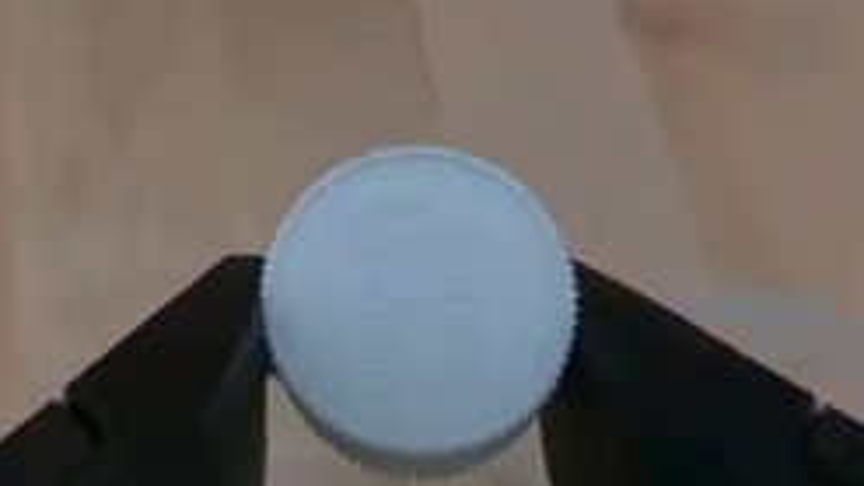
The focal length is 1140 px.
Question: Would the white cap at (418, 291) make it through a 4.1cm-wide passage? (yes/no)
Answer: yes

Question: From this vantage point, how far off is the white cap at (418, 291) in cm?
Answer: 9.4cm

